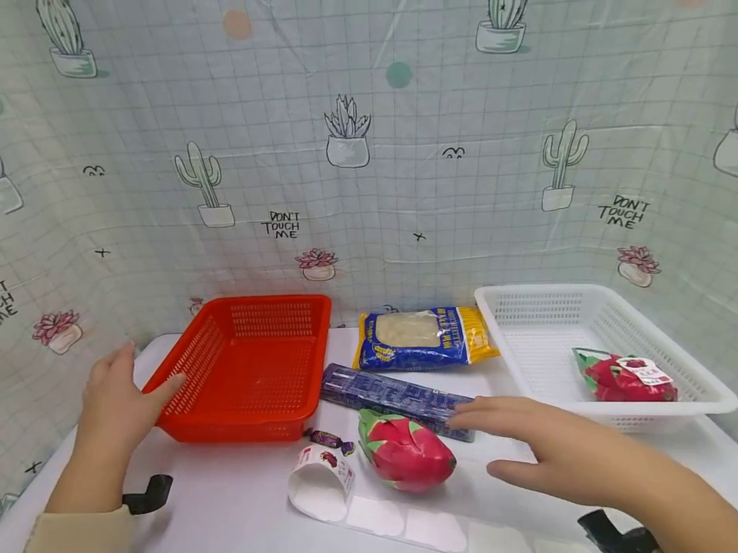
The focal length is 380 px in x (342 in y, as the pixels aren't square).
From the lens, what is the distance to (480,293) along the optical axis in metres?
0.76

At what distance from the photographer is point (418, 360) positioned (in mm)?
694

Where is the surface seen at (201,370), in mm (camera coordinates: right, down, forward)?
(-307, 192, 671)

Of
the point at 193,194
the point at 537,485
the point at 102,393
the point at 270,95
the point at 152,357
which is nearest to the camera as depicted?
the point at 537,485

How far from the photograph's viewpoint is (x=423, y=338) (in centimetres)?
72.3

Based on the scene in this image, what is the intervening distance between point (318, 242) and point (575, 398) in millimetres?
531

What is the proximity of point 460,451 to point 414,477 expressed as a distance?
129 mm

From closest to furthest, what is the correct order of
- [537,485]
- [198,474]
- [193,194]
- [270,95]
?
1. [537,485]
2. [198,474]
3. [270,95]
4. [193,194]

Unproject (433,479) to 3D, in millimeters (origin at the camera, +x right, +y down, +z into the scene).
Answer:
(77, 272, 454)

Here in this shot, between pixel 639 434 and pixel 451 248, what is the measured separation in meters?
0.42

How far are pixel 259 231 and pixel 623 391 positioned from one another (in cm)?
64.0

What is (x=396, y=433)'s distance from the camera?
487 mm

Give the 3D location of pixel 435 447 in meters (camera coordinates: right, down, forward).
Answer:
(0.080, 0.233, 0.463)

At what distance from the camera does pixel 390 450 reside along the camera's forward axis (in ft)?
1.55

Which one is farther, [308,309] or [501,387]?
[308,309]

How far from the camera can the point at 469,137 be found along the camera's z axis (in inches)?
24.17

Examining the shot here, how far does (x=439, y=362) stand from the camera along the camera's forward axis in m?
0.69

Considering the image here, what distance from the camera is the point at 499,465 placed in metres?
0.36

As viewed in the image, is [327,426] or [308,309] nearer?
[327,426]

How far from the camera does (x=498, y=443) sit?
1.838ft

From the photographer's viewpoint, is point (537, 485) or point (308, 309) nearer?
point (537, 485)

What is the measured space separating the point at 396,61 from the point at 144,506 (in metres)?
0.70

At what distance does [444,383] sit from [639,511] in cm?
37.2
